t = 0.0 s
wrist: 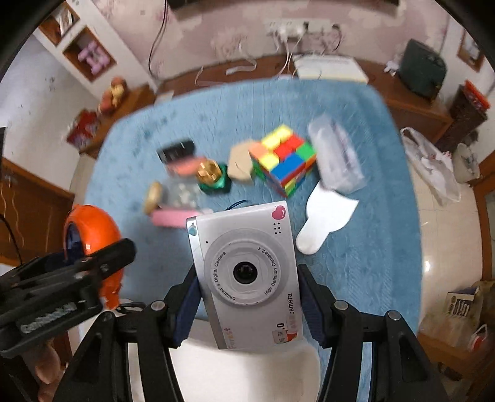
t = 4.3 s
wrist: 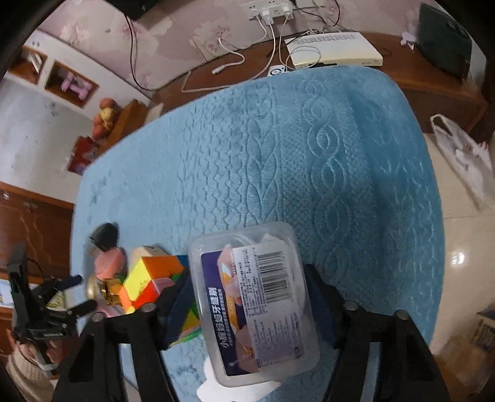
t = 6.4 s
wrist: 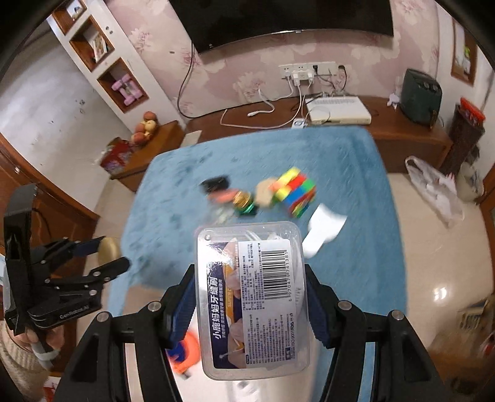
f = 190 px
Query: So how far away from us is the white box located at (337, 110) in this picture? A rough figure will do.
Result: The image puts the white box located at (337, 110) at a depth of 31 in.
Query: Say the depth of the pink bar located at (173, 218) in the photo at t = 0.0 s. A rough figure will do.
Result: The depth of the pink bar located at (173, 218) in the photo at t = 0.0 s is 9 in.
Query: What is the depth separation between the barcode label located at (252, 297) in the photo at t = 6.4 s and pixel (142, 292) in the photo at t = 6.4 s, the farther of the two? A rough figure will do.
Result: With the barcode label located at (252, 297) in the photo at t = 6.4 s set to zero depth, pixel (142, 292) in the photo at t = 6.4 s sits at 7 in.
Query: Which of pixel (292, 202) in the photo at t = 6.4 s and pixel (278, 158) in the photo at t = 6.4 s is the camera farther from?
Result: Between pixel (292, 202) in the photo at t = 6.4 s and pixel (278, 158) in the photo at t = 6.4 s, the object deeper in the scene is pixel (278, 158) in the photo at t = 6.4 s.
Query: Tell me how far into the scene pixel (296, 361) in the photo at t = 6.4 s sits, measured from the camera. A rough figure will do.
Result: Looking through the camera, pixel (296, 361) in the photo at t = 6.4 s is about 3 in away.
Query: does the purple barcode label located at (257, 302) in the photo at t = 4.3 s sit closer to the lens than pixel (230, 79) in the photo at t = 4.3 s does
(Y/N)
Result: Y.
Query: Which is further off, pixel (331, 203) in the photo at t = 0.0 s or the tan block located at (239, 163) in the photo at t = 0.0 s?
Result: Between pixel (331, 203) in the photo at t = 0.0 s and the tan block located at (239, 163) in the photo at t = 0.0 s, the one lying at greater depth is the tan block located at (239, 163) in the photo at t = 0.0 s.
